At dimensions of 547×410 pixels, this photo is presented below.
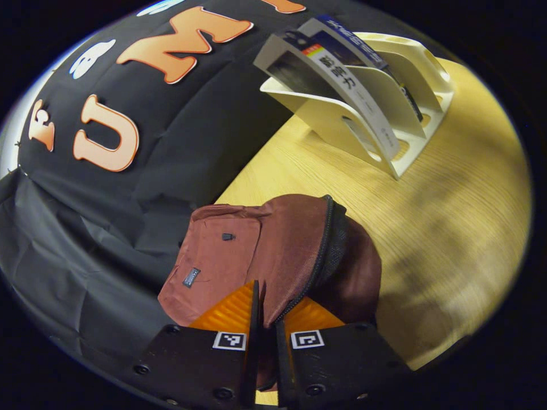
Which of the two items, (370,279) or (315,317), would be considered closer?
(315,317)

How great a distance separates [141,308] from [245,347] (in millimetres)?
746

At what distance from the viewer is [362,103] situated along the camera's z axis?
0.165 meters

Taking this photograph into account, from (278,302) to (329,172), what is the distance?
290 millimetres

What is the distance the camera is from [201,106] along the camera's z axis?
466 mm

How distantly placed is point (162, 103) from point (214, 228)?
47.1cm

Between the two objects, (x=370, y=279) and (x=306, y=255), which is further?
(x=370, y=279)

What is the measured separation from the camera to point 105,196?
1.728ft

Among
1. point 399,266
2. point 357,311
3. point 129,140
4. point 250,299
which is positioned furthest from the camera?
point 129,140

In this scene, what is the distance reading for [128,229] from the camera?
59.8 cm

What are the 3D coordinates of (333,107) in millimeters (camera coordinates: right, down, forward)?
(69, -122, 168)

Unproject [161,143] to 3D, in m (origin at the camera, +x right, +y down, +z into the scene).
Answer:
(-0.370, -0.241, 0.496)

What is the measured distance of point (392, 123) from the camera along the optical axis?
8.45 inches

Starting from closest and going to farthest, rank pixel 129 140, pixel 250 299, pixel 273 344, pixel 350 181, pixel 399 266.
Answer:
1. pixel 273 344
2. pixel 250 299
3. pixel 399 266
4. pixel 350 181
5. pixel 129 140

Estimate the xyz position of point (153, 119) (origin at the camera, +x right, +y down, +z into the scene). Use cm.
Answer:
(-37.2, -31.6, 42.8)

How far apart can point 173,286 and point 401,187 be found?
0.470 metres

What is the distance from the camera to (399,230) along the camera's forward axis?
7.18 inches

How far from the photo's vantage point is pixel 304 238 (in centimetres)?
13.6

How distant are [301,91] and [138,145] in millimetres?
549

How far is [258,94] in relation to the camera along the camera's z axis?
0.508 metres

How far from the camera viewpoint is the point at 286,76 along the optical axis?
0.228m

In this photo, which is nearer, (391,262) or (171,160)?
(391,262)

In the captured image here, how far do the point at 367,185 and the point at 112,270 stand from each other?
86.2 centimetres
